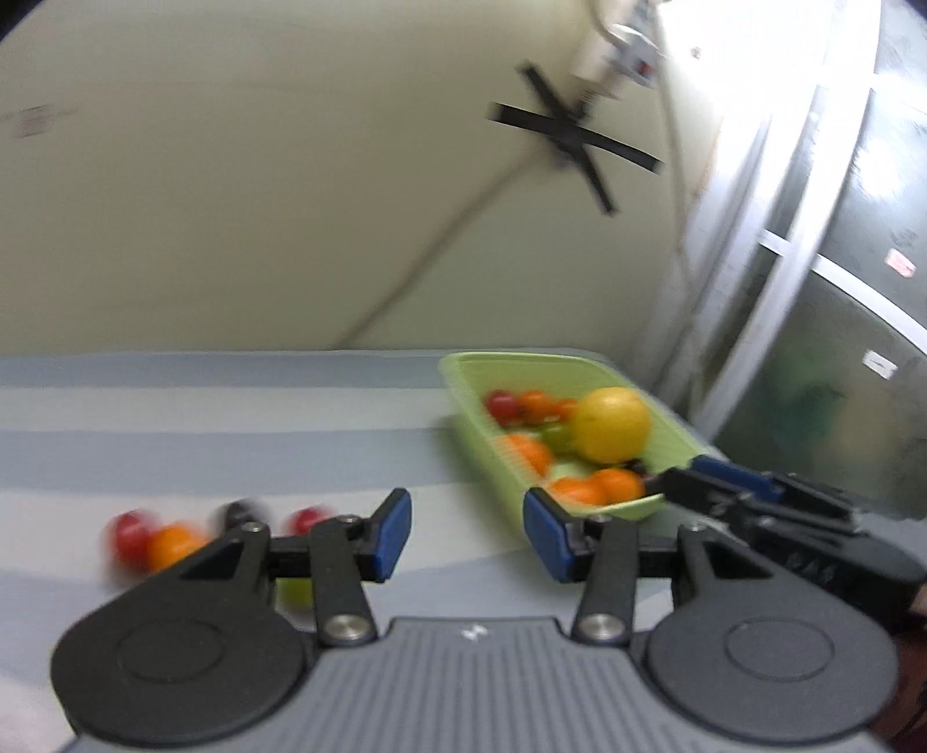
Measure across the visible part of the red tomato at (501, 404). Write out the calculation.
Actual span ≈ 3.1 cm
Endpoints: (492, 392), (516, 422)
Apparent span = √((516 − 492)² + (422 − 392)²) = 38 px
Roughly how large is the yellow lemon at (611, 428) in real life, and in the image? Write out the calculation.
Actual span ≈ 5.8 cm
Endpoints: (603, 388), (619, 462)
Apparent span = √((619 − 603)² + (462 − 388)²) = 76 px
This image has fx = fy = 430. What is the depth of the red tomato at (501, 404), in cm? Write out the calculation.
Distance = focal length × actual span ÷ apparent span = 430 × 3.1 ÷ 38 = 35.1 cm
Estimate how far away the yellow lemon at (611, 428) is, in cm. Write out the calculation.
Distance = focal length × actual span ÷ apparent span = 430 × 5.8 ÷ 76 = 32.8 cm
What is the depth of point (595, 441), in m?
0.31
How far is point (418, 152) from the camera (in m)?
0.33
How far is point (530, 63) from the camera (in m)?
0.31
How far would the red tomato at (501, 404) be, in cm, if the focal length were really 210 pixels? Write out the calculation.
Distance = focal length × actual span ÷ apparent span = 210 × 3.1 ÷ 38 = 17.1 cm
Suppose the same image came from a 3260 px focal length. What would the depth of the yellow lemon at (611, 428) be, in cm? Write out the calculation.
Distance = focal length × actual span ÷ apparent span = 3260 × 5.8 ÷ 76 = 248.8 cm
